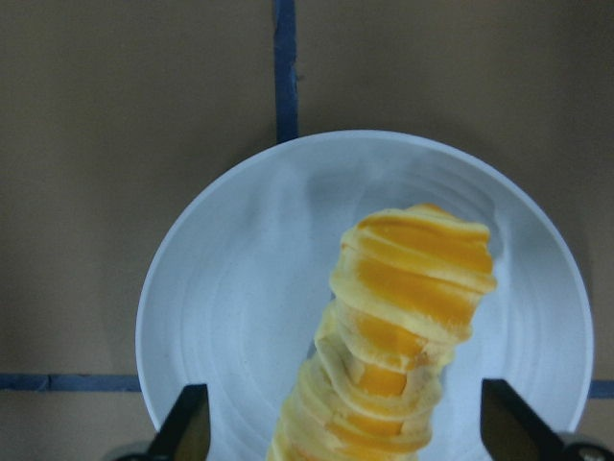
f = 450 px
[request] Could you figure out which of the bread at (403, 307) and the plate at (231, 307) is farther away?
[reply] plate
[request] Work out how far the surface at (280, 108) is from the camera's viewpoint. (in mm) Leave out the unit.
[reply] 201
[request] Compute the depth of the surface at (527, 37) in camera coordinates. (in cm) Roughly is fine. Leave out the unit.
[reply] 19
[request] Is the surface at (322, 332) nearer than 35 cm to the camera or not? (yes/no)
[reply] yes
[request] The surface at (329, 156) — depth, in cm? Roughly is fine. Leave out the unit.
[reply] 20
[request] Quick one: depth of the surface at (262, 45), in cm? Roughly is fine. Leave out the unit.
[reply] 20
